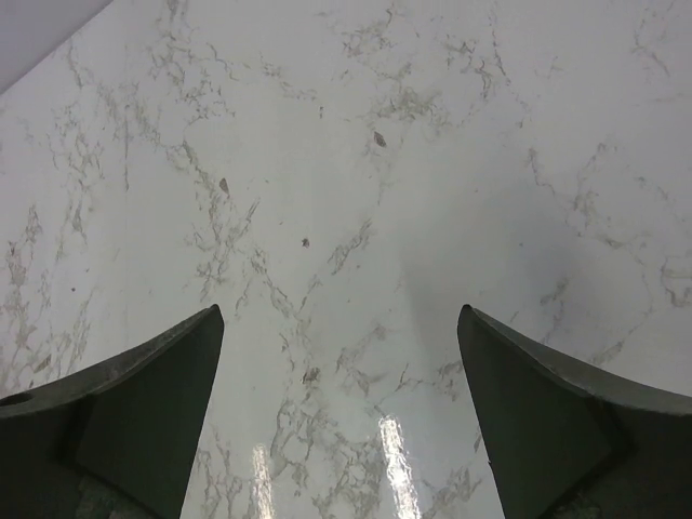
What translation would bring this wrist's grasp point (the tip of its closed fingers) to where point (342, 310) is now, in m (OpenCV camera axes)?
(0.001, 0.009, 0.100)

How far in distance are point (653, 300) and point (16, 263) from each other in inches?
21.45

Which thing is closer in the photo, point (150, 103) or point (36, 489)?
point (36, 489)

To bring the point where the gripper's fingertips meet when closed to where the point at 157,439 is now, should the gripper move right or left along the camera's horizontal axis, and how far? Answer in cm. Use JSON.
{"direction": "left", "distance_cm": 4.2}

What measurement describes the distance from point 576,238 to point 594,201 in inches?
0.77

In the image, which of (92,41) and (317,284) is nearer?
(317,284)

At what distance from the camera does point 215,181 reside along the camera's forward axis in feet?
1.077

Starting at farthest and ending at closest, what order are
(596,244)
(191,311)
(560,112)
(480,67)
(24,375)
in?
(24,375) > (191,311) > (480,67) > (560,112) > (596,244)

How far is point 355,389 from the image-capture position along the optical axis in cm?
23.3

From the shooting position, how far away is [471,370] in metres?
0.137

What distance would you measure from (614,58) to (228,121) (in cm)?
26.3

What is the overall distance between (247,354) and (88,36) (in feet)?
1.516

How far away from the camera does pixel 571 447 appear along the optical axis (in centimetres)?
7.7

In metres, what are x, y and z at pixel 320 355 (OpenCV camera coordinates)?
(-0.014, 0.056, 0.248)

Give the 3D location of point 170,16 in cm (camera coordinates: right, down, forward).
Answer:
(-17.5, -24.6, 42.1)

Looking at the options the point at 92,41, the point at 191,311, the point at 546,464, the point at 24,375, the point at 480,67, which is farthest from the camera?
the point at 92,41

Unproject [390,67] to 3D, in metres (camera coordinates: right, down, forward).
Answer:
(0.031, -0.127, 0.277)

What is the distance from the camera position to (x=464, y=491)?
0.643ft

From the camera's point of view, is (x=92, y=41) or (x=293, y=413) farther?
(x=92, y=41)

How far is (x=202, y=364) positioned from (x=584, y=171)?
0.636 ft

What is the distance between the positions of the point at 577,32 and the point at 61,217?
1.519 ft

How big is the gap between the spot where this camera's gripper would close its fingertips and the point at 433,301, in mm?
91

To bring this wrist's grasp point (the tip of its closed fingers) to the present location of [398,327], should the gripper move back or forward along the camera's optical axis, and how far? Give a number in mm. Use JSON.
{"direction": "forward", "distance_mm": 81}

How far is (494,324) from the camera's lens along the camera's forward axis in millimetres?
125

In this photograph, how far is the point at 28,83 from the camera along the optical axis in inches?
21.31

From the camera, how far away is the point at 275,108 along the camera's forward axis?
31.8cm

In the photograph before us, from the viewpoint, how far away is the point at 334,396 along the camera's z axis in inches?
9.37
